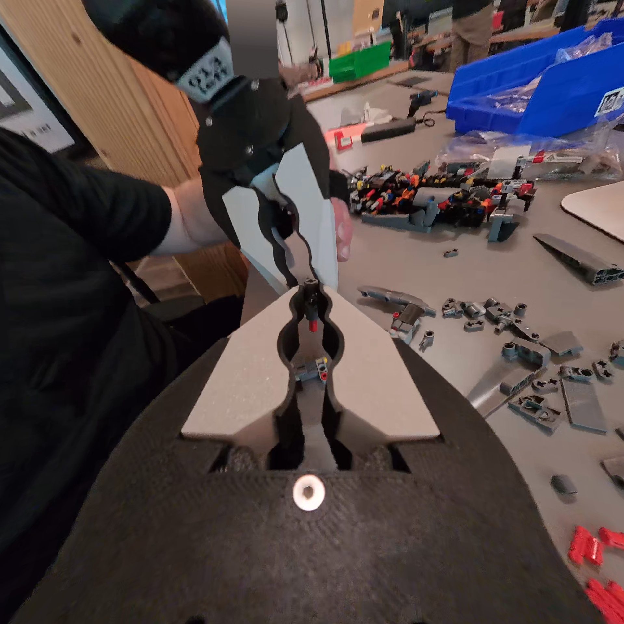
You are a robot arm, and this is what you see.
- How far into the scene is the large built model located at (439, 199), counting from the camera (millimeters)?
- 300 mm
- How far into the scene is point (143, 128), counting from the camera (millimeters)?
- 509 mm
- How far into the scene is point (598, 535), counting from the camera (millimeters)?
- 126 mm
- How far into the scene is point (326, 369), counting from the camera (millimeters)?
- 228 mm
- How far into the scene is point (447, 259), counting from the camera (millimeters)?
- 288 mm
- How far into the scene is point (119, 358), counting from the camera (millimeters)?
- 256 mm
- Give me the range from the camera to point (560, 399). Report lengths in millimeters.
- 170 mm
